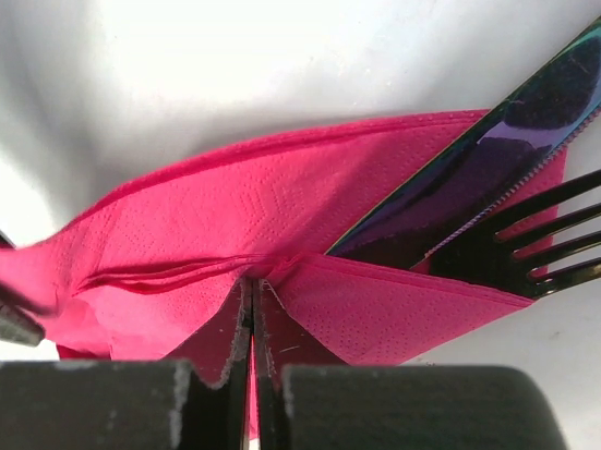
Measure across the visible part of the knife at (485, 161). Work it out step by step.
Real size ~ 1.7 cm
Opposite edges: (463, 135), (510, 191)
Size in pixels = sqrt((510 - 463)**2 + (191 - 135)**2) = 73 px
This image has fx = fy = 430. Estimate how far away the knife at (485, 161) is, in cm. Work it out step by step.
Distance from the camera = focal length * real size / size in pixels = 430 * 1.7 / 73 = 10.0 cm
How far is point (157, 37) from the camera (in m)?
0.131
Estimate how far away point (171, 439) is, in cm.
3.2
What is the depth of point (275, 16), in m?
0.113
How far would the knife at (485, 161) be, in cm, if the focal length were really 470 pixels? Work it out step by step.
Distance from the camera = focal length * real size / size in pixels = 470 * 1.7 / 73 = 10.9 cm
